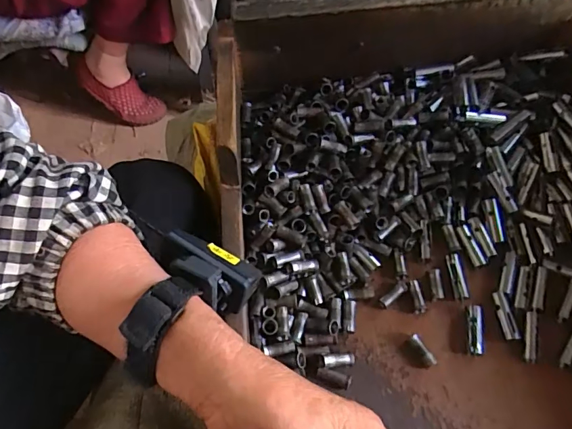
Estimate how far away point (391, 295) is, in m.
0.356
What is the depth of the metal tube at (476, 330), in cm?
34.0
